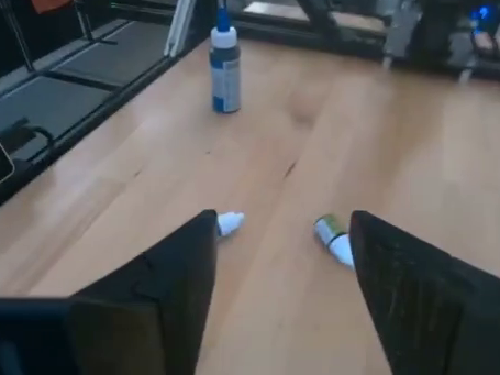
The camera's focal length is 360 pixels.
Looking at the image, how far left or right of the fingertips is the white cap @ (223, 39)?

left by 4 cm

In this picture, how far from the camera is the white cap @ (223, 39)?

roughly 37 cm

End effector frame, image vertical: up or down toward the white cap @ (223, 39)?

up

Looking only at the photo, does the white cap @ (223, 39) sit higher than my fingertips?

yes

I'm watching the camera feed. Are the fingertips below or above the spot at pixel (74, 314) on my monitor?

above

